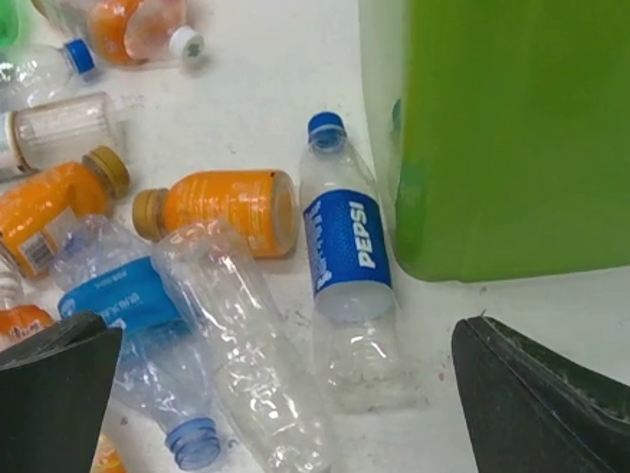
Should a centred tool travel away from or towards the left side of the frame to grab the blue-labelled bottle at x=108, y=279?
towards
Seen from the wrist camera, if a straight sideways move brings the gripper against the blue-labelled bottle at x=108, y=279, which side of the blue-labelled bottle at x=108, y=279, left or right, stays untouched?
left
